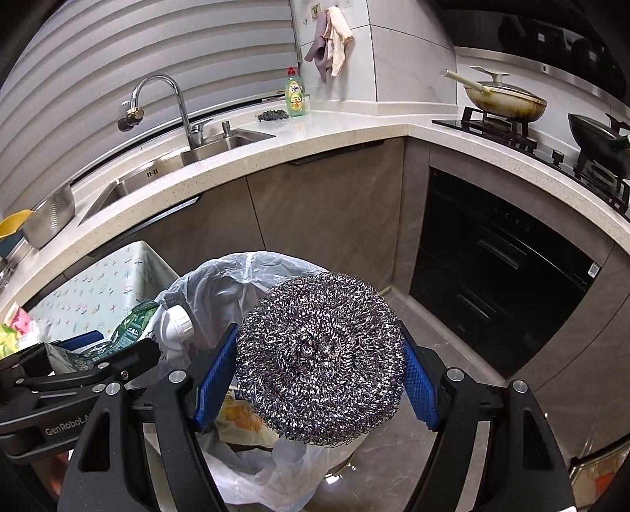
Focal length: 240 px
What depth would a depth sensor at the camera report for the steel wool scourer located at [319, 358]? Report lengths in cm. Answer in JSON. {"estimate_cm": 8.8}
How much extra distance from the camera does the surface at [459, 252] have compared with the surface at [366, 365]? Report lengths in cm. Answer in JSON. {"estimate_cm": 60.6}
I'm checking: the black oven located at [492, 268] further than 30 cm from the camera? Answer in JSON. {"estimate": true}
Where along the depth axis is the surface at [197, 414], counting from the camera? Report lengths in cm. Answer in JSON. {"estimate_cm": 5.9}
